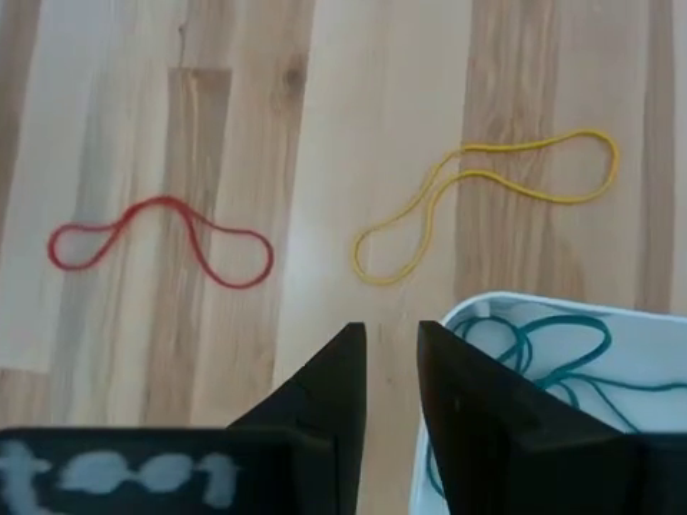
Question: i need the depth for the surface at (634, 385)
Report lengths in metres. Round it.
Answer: I'd estimate 0.22 m.

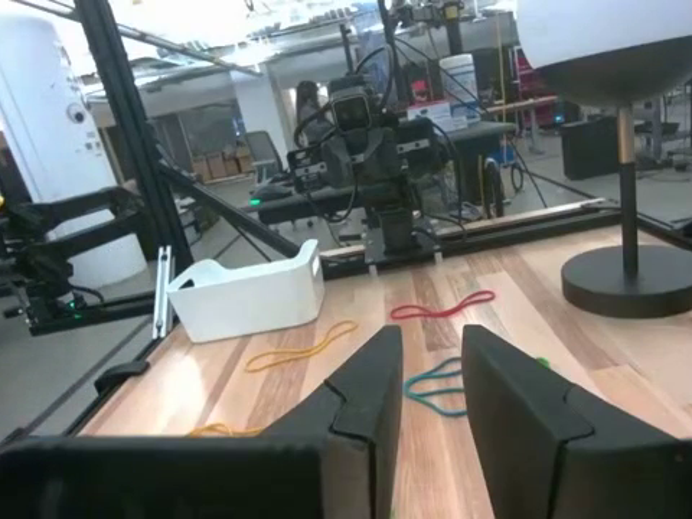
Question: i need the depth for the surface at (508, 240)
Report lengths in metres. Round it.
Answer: I'd estimate 0.75 m.

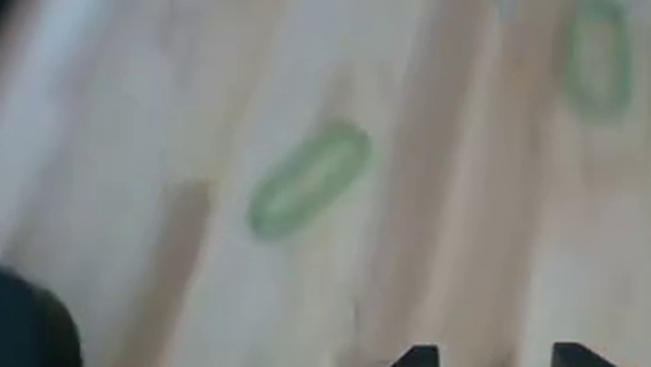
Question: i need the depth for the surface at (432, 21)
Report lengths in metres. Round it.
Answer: I'd estimate 0.41 m.

